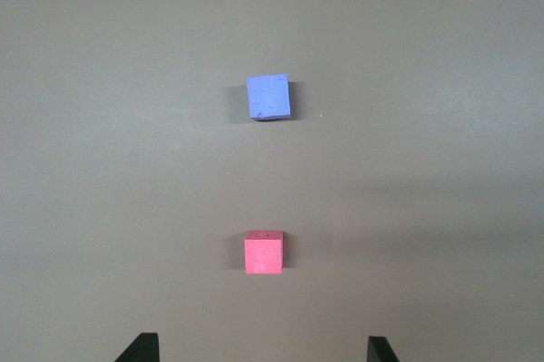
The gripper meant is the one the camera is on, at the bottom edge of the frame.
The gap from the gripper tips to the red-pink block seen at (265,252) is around 41.1cm.
